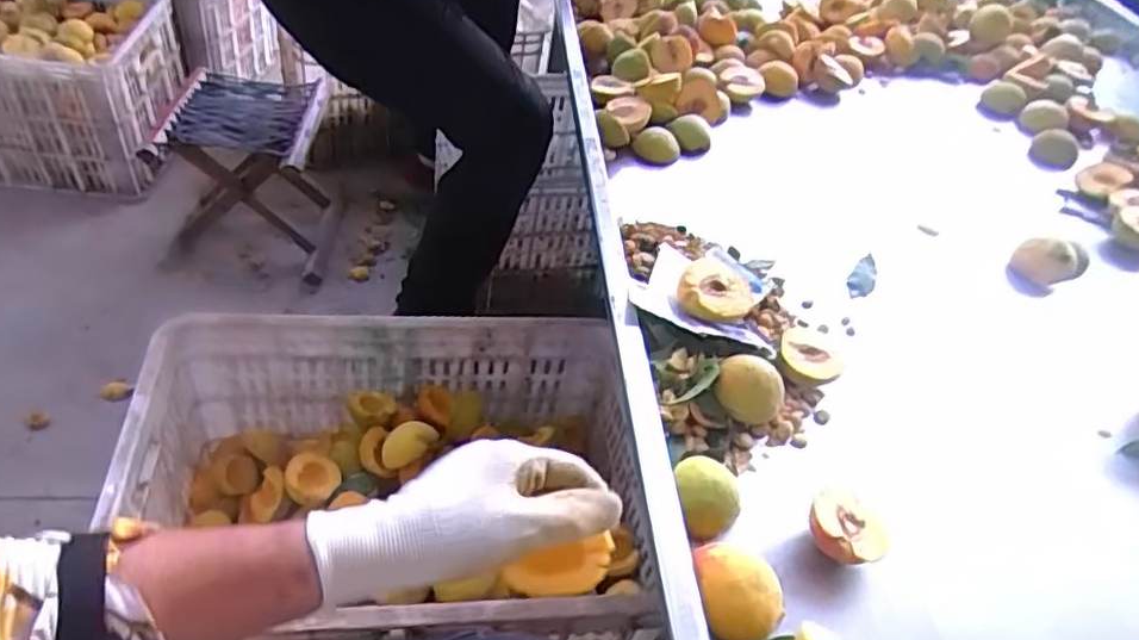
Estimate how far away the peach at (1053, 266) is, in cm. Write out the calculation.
Edges: (1007, 263), (1089, 263)
Real span ≈ 8.9 cm
Apparent span = 1089 − 1007 = 82 px
Focal length ≈ 750 px
Depth = focal length × real span / apparent span = 750 × 8.9 / 82 = 81.4 cm
